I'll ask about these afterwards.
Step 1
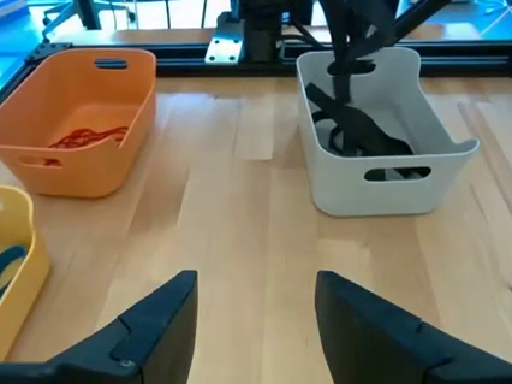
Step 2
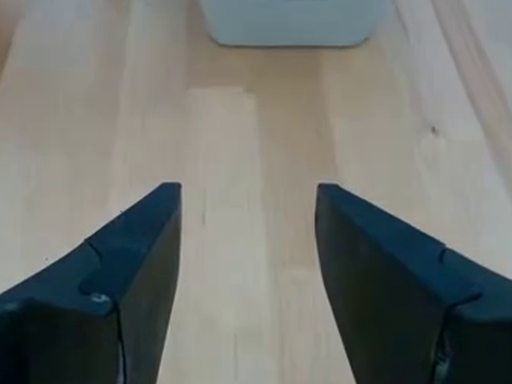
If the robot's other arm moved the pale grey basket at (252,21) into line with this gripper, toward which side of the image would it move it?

Left

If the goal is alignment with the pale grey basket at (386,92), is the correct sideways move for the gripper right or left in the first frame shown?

Right

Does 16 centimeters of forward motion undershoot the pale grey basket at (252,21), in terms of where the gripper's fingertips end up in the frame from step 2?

Yes

